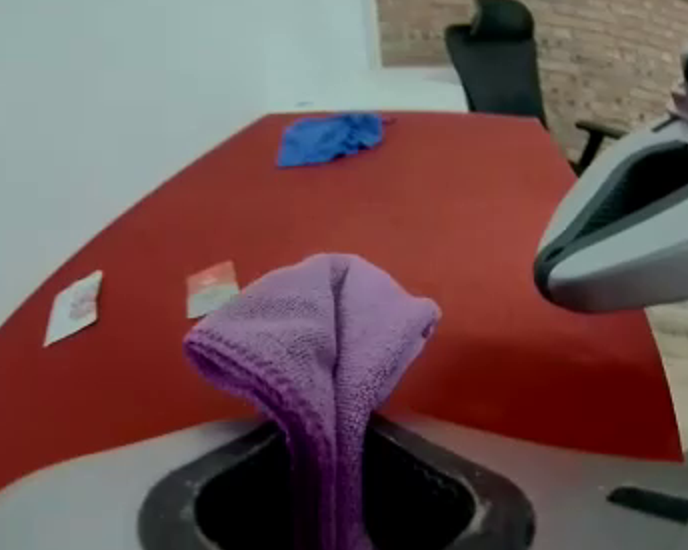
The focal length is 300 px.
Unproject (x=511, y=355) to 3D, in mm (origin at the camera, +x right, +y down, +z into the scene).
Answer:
(144, 70, 241)

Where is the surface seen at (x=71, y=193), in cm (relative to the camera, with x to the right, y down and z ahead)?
(-46.2, -13.6, 39.1)

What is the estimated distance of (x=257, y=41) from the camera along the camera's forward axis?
2.455 feet

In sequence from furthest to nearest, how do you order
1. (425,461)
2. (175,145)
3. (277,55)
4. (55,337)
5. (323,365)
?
(277,55), (175,145), (55,337), (323,365), (425,461)

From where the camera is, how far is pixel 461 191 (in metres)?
0.434

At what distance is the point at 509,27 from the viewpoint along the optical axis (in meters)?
0.883

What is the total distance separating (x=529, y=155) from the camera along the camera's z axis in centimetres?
51.2

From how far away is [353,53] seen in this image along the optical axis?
4.271 ft

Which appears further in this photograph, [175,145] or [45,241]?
[175,145]

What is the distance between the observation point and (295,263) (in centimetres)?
35.3

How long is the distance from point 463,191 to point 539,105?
1104 millimetres

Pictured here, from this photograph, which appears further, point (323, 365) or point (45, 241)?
point (45, 241)

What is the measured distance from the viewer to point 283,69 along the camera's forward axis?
90.0cm

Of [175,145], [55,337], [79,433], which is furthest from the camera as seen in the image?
[175,145]

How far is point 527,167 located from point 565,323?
1.128ft

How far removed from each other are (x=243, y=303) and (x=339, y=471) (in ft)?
0.210

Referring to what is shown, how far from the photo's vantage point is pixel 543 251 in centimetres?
12.0

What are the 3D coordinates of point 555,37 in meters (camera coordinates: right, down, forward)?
(1.153, -1.254, 1.175)

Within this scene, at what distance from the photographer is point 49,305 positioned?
0.331 m

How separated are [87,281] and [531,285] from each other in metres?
0.569

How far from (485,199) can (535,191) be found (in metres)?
0.095

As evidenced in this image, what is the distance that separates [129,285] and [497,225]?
491 millimetres

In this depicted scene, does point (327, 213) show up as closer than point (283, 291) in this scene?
No
